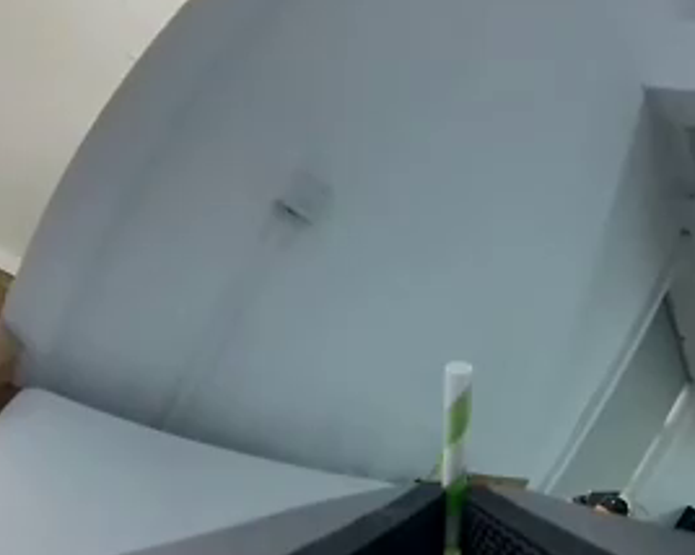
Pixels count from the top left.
<question>What is the distance between the camera and point [143, 296]?</question>
<answer>65.9 centimetres</answer>
<question>depth of point [652, 136]</question>
<answer>122.6 centimetres</answer>
<question>How far apart are point [125, 540] and point [564, 452] in real space, point to point?</question>
<answer>200.6 centimetres</answer>
<question>What's the camera's distance to point [312, 232]?</question>
<answer>76.4 centimetres</answer>
<question>Less than 130 centimetres between the lens and point [159, 177]?</question>
<answer>yes</answer>
